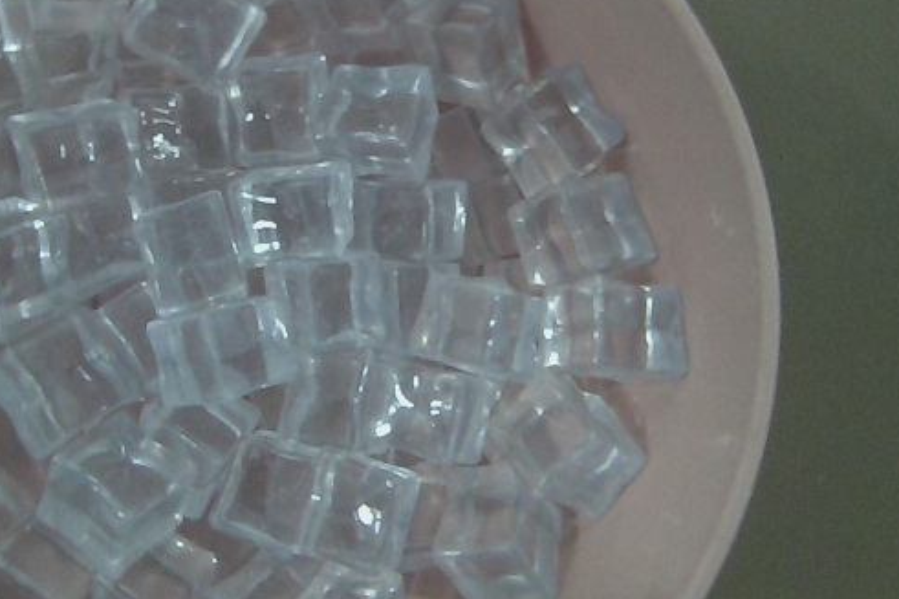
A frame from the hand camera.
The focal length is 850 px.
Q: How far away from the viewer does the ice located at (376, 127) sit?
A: 21.5 cm
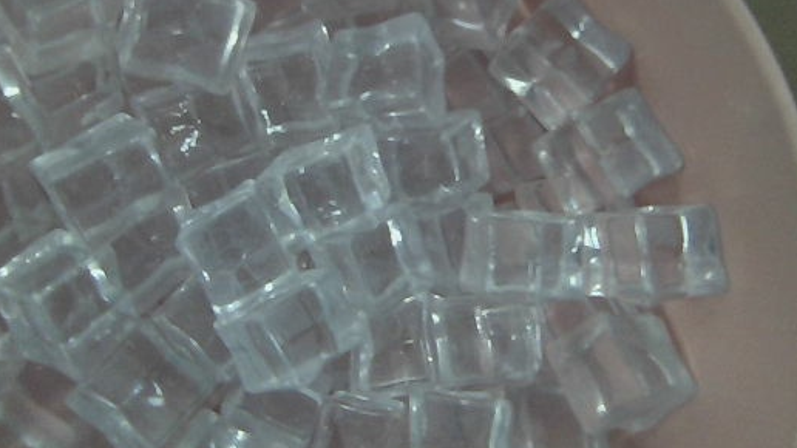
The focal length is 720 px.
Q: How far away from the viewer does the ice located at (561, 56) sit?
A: 19.2 cm
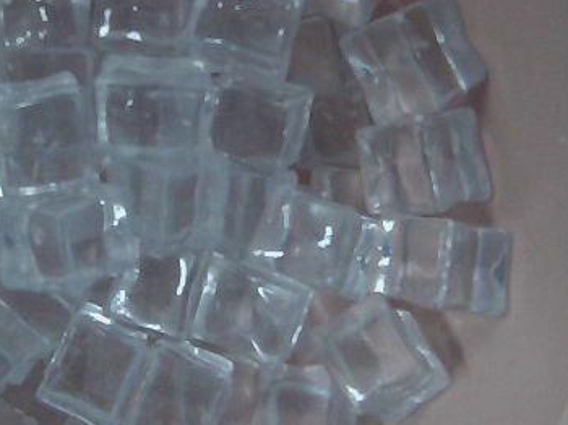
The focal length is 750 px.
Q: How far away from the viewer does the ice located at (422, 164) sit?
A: 19.4 cm
